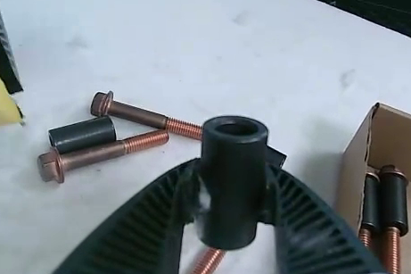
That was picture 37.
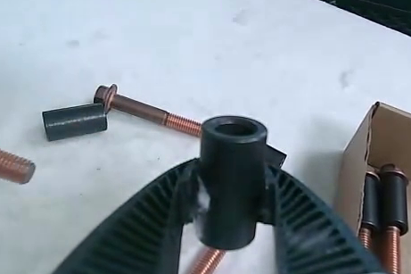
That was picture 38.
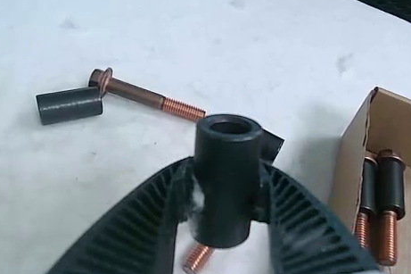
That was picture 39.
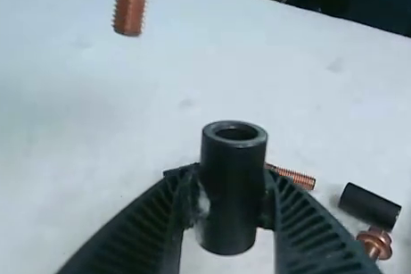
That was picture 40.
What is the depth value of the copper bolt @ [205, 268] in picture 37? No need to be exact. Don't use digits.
Twenty centimetres.
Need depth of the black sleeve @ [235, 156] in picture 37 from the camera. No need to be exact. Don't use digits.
Twelve centimetres.
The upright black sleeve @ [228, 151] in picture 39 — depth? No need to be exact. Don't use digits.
Twelve centimetres.
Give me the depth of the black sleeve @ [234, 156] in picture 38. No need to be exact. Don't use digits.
Twelve centimetres.
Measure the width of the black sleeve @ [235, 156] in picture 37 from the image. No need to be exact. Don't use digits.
Two centimetres.
